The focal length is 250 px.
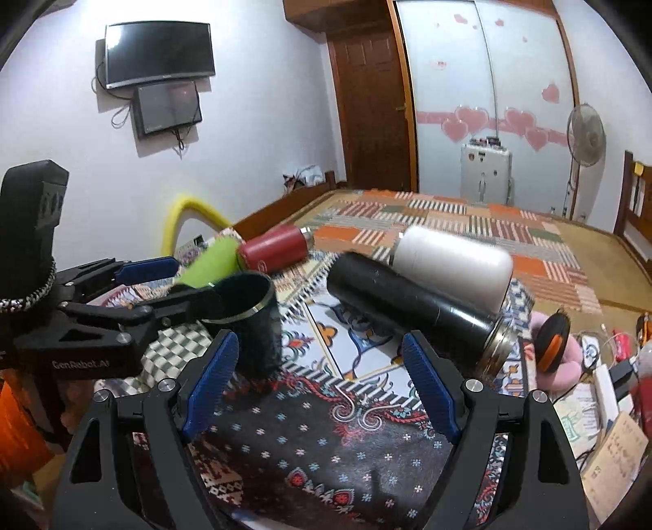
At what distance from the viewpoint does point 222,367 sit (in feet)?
0.30

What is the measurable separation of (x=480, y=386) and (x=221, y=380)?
3.75 inches

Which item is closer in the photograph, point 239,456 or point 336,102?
point 239,456

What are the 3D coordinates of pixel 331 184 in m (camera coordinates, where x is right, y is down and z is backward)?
(0.076, -0.520, -1.476)

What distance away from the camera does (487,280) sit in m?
0.20

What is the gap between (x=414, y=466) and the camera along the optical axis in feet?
0.43

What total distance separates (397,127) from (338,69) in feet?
3.13

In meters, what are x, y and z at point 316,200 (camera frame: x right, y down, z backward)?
(-0.009, -0.374, -1.325)

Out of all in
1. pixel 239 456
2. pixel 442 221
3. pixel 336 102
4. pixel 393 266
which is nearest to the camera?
pixel 239 456

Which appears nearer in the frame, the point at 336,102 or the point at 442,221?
the point at 442,221

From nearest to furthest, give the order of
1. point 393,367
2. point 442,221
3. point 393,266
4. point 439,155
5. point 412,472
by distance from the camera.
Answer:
1. point 412,472
2. point 393,367
3. point 393,266
4. point 442,221
5. point 439,155

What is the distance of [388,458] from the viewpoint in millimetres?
140

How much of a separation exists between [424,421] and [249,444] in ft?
0.46

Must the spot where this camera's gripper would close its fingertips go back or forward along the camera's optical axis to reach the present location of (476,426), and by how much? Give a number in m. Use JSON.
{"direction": "back", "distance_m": 0.080}

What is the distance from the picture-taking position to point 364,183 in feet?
9.10

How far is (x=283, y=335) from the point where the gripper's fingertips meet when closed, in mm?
153

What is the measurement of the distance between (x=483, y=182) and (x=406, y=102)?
0.88 meters

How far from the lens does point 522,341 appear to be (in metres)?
0.20

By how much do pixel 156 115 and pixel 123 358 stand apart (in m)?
1.36

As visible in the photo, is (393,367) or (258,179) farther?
(258,179)

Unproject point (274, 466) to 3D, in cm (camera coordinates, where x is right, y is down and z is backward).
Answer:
(-3.3, 14.6, -14.4)

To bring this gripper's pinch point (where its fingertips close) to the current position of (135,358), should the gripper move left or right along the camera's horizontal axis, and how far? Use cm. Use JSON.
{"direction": "left", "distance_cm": 7.6}

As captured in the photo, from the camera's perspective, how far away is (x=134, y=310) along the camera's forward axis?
96 millimetres

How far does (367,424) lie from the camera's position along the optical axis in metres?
0.17

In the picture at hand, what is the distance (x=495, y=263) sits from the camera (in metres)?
0.20

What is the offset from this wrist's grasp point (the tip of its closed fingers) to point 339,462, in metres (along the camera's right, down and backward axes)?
(0.014, 0.102, -0.013)

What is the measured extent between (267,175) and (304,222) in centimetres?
96.3
